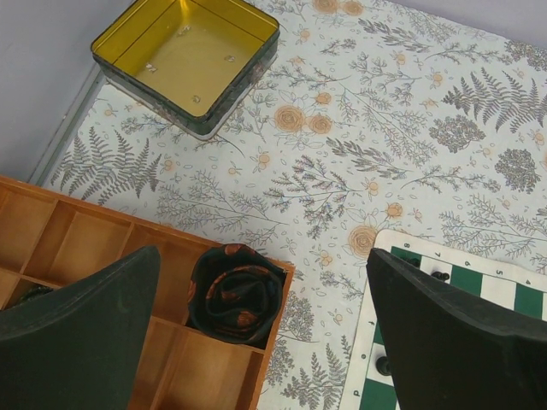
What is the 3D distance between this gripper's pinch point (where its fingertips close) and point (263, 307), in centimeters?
21.5

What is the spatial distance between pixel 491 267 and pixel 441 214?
0.082m

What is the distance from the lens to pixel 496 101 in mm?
505

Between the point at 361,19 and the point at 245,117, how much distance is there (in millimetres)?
234

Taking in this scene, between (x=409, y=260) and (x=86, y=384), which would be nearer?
(x=86, y=384)

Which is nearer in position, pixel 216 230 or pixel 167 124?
pixel 216 230

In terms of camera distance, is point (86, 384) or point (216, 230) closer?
point (86, 384)

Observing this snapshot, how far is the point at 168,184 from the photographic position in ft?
1.441

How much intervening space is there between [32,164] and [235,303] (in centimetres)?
33.0

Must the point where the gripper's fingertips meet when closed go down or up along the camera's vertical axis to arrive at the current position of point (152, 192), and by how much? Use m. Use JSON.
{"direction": "up", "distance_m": 0.035}

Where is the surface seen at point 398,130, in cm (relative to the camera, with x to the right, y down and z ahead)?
(16.3, -9.7, 48.1)

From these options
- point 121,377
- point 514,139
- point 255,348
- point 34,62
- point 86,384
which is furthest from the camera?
point 514,139

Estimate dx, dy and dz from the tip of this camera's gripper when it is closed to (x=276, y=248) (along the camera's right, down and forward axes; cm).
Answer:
(0.7, 3.0, 27.4)

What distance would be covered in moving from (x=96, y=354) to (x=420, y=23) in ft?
1.962

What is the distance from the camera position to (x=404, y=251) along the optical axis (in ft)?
1.408

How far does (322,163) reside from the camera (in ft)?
1.507

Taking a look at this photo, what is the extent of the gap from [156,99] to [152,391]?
31.8cm

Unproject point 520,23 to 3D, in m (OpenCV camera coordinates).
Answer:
(0.350, -0.257, 0.521)

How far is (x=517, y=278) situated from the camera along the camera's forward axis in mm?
426

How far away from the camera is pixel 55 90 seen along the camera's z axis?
1.512 feet

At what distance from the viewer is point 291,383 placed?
381 mm

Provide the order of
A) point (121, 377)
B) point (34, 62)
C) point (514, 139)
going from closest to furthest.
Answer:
point (121, 377) < point (34, 62) < point (514, 139)

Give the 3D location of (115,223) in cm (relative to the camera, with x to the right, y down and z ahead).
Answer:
(-17.8, 2.1, 41.1)

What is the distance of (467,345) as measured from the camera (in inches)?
2.97

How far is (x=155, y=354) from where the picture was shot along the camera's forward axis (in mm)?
379

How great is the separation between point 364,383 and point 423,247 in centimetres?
16.8

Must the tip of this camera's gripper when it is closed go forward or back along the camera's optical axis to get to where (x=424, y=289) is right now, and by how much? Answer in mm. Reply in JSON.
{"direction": "back", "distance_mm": 51}
